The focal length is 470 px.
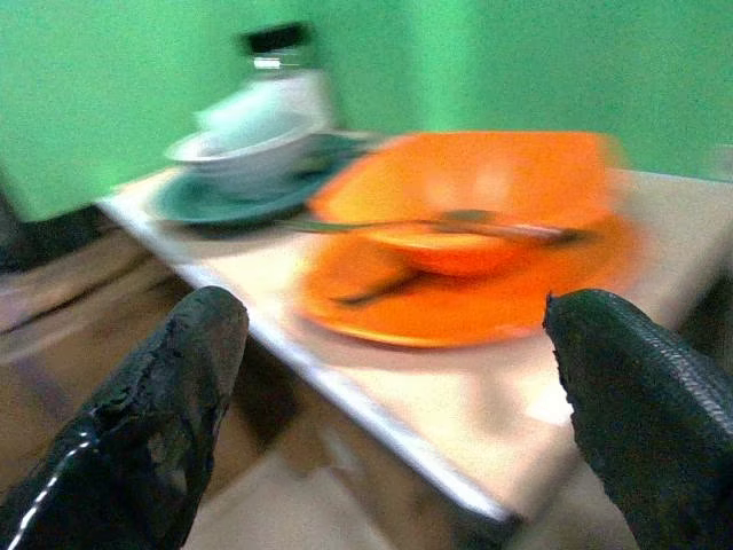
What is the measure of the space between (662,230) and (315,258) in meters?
0.230

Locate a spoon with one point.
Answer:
[457, 221]

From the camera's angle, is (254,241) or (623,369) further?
(254,241)

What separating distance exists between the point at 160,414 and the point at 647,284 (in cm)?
26.1

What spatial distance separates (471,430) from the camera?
0.195 m

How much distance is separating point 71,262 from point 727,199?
0.954m

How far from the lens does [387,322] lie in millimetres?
257

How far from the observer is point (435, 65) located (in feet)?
1.623

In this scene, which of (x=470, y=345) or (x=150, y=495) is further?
(x=470, y=345)

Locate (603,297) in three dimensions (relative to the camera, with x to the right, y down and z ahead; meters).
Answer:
(0.044, 0.005, 0.086)

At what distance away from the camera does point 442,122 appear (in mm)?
521

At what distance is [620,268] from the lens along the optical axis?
23.1 cm

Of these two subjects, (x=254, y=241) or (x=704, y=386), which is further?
(x=254, y=241)

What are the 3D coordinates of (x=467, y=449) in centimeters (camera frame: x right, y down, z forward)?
(4.1, 7.3, 18.7)

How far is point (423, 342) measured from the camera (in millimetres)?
224

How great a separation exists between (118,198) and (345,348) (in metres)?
0.490

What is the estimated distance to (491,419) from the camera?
0.197 metres

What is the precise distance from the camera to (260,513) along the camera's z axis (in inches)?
33.20
